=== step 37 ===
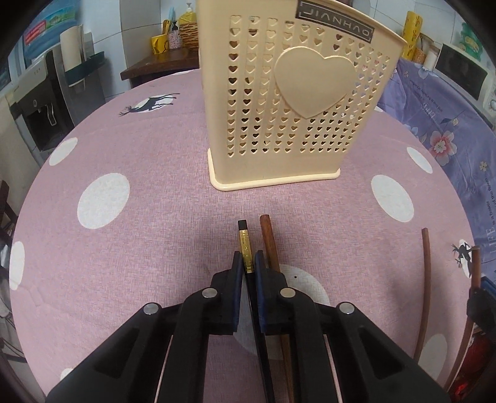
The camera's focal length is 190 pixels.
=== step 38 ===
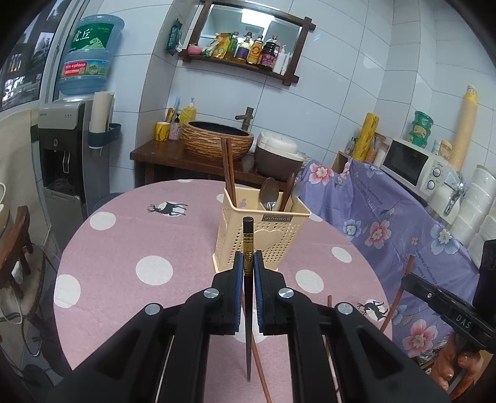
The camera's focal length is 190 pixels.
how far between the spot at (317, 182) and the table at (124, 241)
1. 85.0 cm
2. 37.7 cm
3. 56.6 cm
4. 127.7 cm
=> 1
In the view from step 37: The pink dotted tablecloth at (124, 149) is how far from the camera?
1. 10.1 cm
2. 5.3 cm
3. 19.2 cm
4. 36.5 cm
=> 3
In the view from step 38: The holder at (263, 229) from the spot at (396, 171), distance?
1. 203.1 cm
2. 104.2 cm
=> 2
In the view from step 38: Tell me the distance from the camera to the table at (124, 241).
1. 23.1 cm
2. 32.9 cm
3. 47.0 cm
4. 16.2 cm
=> 2
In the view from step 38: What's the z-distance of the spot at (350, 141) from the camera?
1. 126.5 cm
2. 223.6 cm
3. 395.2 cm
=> 1
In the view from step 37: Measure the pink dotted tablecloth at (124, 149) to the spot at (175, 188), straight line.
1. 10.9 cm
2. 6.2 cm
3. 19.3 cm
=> 1
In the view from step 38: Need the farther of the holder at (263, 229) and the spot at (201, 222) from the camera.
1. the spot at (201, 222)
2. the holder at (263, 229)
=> 1
